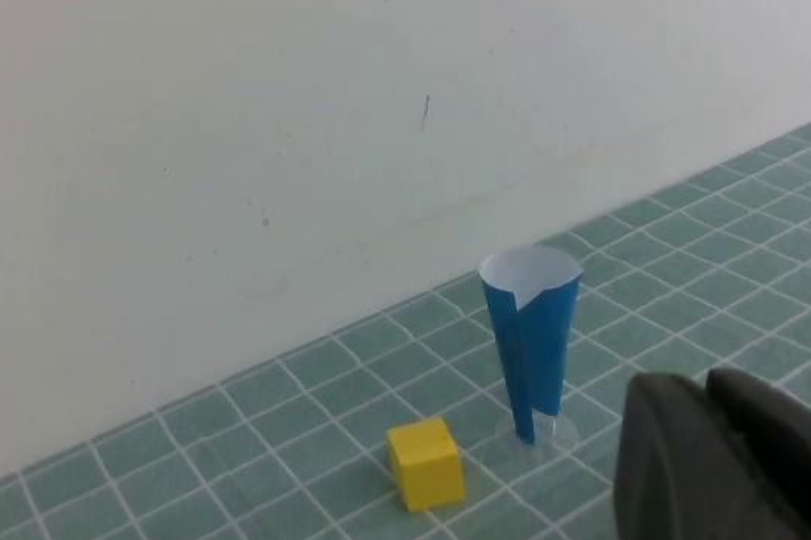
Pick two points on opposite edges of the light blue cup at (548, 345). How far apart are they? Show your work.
True size ≈ 10.0 cm
Opposite edges: (526, 248), (560, 399)
Size in the image = √((560 - 526)² + (399 - 248)²) = 155 px
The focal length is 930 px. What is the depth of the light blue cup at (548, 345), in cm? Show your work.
Depth = focal length · true size / size in the image = 930 · 10.0 / 155 = 60.0 cm
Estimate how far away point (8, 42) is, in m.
0.564
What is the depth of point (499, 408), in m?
0.660
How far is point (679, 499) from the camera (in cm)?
8.6
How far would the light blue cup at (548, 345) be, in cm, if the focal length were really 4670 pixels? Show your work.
Depth = focal length · true size / size in the image = 4670 · 10.0 / 155 = 301.3 cm
